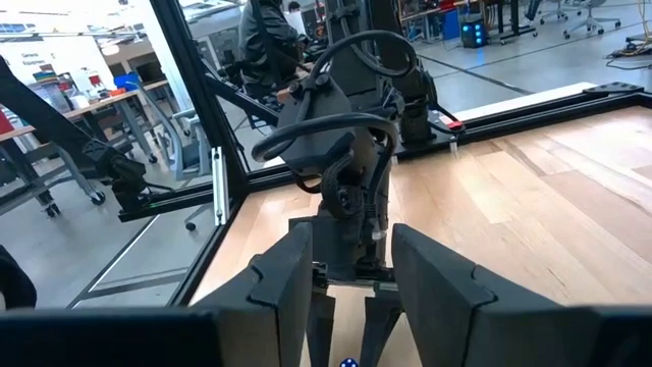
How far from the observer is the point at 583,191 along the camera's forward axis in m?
0.39

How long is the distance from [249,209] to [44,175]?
13.266 feet

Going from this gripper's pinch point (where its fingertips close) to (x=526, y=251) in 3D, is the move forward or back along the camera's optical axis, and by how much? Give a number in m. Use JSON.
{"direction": "forward", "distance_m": 0.224}

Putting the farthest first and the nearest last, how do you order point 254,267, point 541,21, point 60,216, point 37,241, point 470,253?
point 541,21 > point 60,216 > point 37,241 > point 470,253 > point 254,267

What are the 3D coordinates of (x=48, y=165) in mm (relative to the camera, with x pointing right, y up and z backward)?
(-2983, 175, -3547)

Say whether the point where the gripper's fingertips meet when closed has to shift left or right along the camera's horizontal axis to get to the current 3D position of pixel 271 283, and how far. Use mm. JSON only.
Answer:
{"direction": "left", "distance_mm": 21}

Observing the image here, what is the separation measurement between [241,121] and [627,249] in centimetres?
61.0

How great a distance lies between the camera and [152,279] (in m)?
2.02

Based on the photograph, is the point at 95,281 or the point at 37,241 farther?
the point at 37,241

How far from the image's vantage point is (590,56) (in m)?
3.46

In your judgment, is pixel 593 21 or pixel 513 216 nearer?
pixel 513 216

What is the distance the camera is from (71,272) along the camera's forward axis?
2.38 meters

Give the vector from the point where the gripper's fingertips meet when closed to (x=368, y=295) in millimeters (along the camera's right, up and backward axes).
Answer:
(34, -97, -230)

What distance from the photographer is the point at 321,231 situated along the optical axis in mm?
242

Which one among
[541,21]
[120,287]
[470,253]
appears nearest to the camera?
[470,253]

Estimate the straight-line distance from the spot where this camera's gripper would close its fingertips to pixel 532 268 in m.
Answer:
0.28

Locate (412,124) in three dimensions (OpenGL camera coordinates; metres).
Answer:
(0.157, 0.103, -0.596)

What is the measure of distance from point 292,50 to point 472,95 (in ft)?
7.23

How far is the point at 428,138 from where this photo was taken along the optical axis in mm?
607

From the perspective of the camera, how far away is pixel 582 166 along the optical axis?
17.32 inches

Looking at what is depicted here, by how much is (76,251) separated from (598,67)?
4893mm

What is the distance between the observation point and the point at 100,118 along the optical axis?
4006 mm

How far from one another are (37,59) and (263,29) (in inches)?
129.83

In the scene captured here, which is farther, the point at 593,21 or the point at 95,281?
the point at 593,21

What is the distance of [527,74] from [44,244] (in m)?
5.05

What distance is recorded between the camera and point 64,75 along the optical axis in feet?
12.18

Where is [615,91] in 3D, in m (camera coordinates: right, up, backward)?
(0.512, 0.159, -0.578)
